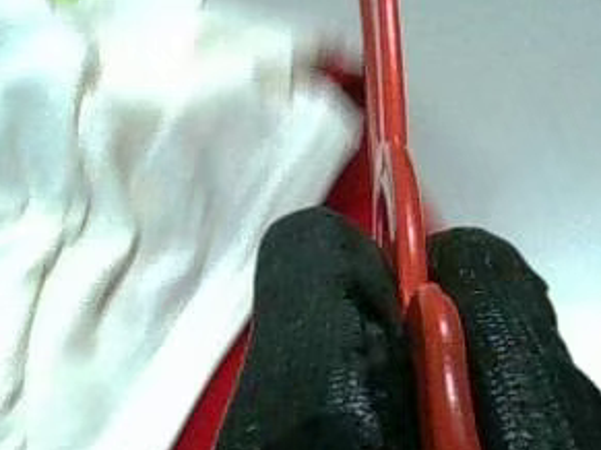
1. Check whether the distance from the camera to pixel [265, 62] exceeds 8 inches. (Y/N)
Y
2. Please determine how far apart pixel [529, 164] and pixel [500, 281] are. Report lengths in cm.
25.2 centimeters
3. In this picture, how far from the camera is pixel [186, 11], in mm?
470 millimeters
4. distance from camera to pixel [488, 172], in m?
0.319 meters
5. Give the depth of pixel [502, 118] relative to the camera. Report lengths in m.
0.345 meters
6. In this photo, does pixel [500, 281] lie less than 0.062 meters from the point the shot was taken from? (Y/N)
N
